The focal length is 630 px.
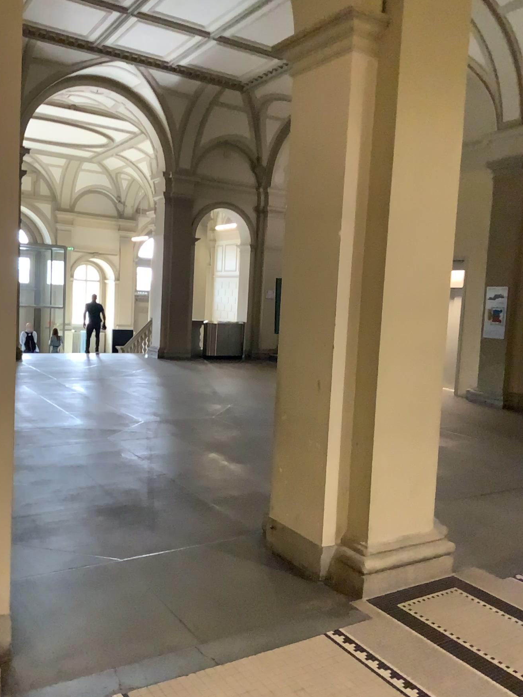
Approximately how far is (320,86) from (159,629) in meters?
3.11

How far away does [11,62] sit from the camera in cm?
247

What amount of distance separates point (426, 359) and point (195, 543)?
1931 millimetres

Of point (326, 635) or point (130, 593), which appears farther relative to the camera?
point (130, 593)

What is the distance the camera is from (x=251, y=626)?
314 centimetres

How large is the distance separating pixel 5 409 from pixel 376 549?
2.21 metres

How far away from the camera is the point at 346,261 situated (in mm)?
3690

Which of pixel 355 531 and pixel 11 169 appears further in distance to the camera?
pixel 355 531

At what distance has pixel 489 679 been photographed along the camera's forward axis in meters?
2.79

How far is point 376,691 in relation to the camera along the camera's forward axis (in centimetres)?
267

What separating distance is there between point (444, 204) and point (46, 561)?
3.19 meters

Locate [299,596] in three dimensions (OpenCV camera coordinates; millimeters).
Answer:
(209, 1373, 3499)

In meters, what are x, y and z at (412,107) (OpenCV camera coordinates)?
(0.85, -1.36, 3.55)

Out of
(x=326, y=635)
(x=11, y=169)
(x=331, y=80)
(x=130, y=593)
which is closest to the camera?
(x=11, y=169)

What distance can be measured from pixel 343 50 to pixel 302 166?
2.23ft

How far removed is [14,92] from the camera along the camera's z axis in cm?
250

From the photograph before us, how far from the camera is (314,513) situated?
382 cm

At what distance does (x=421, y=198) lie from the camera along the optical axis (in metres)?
3.65

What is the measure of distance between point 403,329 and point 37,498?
3.06 m

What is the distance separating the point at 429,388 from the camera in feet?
12.3

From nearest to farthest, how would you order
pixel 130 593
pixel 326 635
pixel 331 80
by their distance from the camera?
pixel 326 635 → pixel 130 593 → pixel 331 80

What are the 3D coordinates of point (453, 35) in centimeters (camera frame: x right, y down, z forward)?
(110, -180, 362)
